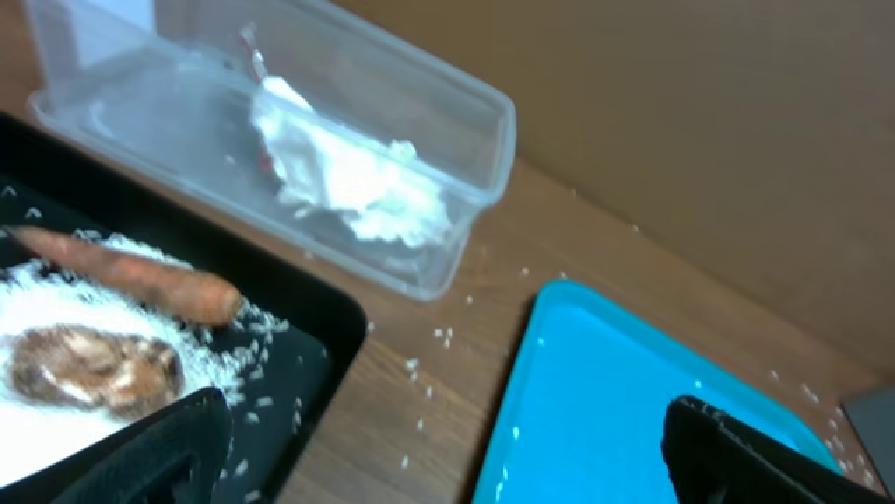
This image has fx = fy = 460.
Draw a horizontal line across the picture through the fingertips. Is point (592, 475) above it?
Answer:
No
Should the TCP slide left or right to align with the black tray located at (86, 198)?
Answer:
Left
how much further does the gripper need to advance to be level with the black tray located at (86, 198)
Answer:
Approximately 0.184 m
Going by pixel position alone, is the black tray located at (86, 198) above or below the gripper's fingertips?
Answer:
Above
